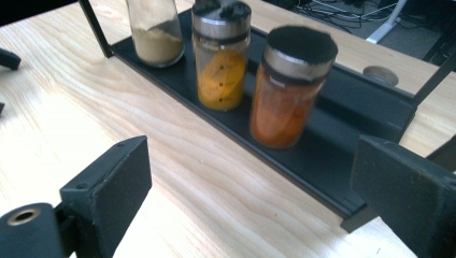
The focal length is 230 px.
How wide do my fingers need to spread to hold the jar at (299,53)?
[1] 8.3 cm
[2] 4.9 cm
[2]
What size is the jar at (299,53) along its longest edge?
[1] 10.8 cm
[2] 5.2 cm
[1]
How far from the camera would you say the lid at (221,16) is?
[1] 19.5 cm
[2] 9.7 cm
[1]
